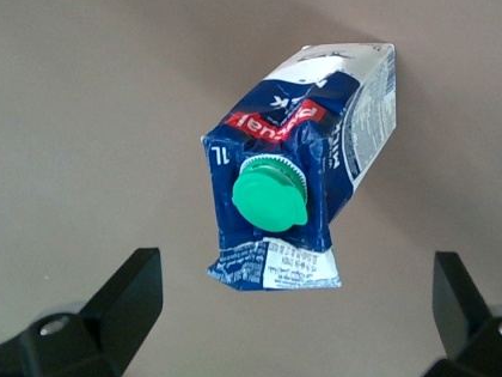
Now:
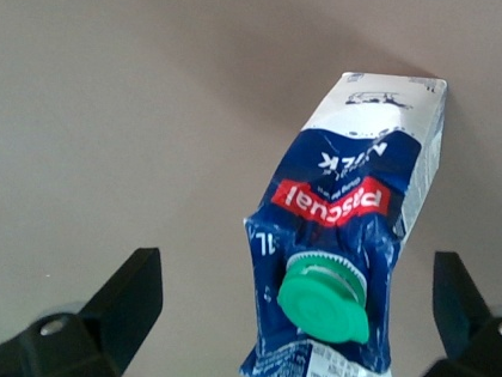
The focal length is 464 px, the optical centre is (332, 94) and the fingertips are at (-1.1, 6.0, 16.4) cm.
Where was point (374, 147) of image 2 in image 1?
[316, 83]
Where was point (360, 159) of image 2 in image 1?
[305, 95]
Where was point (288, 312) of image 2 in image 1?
[243, 212]
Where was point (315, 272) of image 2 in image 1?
[260, 168]
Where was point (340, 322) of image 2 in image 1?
[284, 210]
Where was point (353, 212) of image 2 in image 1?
[293, 125]
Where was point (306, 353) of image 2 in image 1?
[263, 252]
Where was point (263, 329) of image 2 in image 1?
[223, 228]
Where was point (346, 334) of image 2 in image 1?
[290, 220]
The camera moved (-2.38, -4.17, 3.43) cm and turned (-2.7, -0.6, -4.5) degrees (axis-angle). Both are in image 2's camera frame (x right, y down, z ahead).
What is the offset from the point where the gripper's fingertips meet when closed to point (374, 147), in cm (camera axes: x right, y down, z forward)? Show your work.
In image 1: (316, 83)
Lens distortion: small
With the camera's turn undone = (316, 83) rotated by (2.7, 0.6, 4.5) degrees = (323, 60)
Parallax in y = 60 - 147 = -87 px
Pixels from centre = 60 - 94 = -34 px
Depth = (focal length * move down - pixels from centre * move ahead) / parallax = (464 * (-4.17) - (-34) * 3.43) / (-87) = (-1934.88 - (-116.62)) / (-87) = -1818.26 / (-87) = 20.9 cm
Right of the camera = (x - centre x) * depth / focal length = (374 - 332) * 20.9 / 464 = 1.9 cm
Down from the camera = (y - centre y) * depth / focal length = (147 - 94) * 20.9 / 464 = 2.4 cm
From the fingertips = (right, down, depth) - fingertips = (1.9, 2.4, 20.9) - (-1.1, 6.0, 16.4) = (3.0, -3.6, 4.5) cm
Would the fingertips close on that exact spot? no
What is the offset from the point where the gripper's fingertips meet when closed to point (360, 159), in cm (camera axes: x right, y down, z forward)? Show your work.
In image 1: (305, 95)
Lens distortion: small
With the camera's turn undone = (305, 95) rotated by (2.7, 0.6, 4.5) degrees = (311, 71)
Parallax in y = 71 - 159 = -88 px
Pixels from centre = 71 - 94 = -23 px
Depth = (focal length * move down - pixels from centre * move ahead) / parallax = (464 * (-4.17) - (-23) * 3.43) / (-88) = (-1934.88 - (-78.89)) / (-88) = -1855.99 / (-88) = 21.1 cm
Right of the camera = (x - centre x) * depth / focal length = (360 - 332) * 21.1 / 464 = 1.3 cm
Down from the camera = (y - centre y) * depth / focal length = (159 - 94) * 21.1 / 464 = 3.0 cm
From the fingertips = (right, down, depth) - fingertips = (1.3, 3.0, 21.1) - (-1.1, 6.0, 16.4) = (2.4, -3.0, 4.7) cm
Would the fingertips close on that exact spot? no
